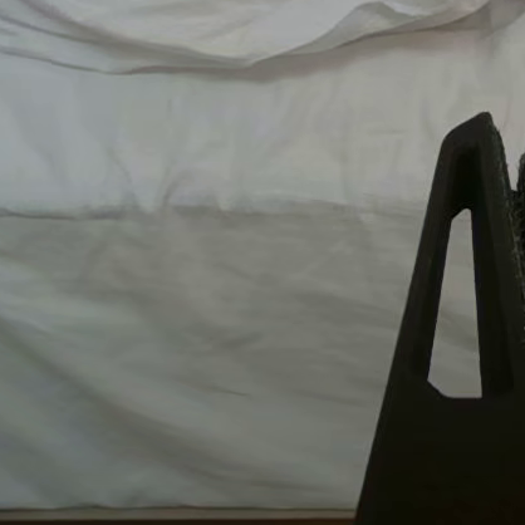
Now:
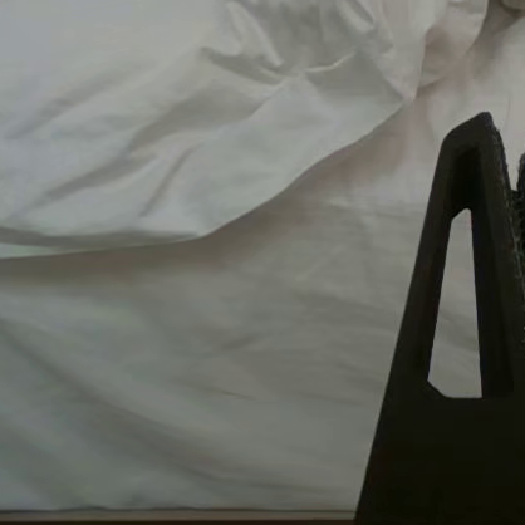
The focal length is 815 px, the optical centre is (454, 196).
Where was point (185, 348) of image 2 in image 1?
[183, 347]
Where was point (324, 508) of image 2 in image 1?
[325, 506]
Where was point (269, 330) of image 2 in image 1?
[268, 329]
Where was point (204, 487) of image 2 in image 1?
[202, 486]
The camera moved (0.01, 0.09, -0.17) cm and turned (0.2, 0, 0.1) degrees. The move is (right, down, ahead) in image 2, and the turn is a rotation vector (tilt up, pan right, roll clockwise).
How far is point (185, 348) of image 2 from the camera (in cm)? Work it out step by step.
Same point in image 1: (183, 347)
Lens distortion: small
Corrected for the turn = (183, 347) rotated by (-0.2, 0, -0.1) degrees = (183, 350)
Shift in x = 183 - 185 = -2 px, too small to triangulate
Depth ≈ 41.8 cm
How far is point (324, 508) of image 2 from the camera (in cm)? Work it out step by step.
Same point in image 1: (325, 506)
Lens distortion: small
Corrected for the turn = (325, 506) rotated by (-0.2, 0, -0.1) degrees = (325, 509)
Shift in x = 325 - 324 = 1 px, too small to triangulate
Depth ≈ 47.5 cm
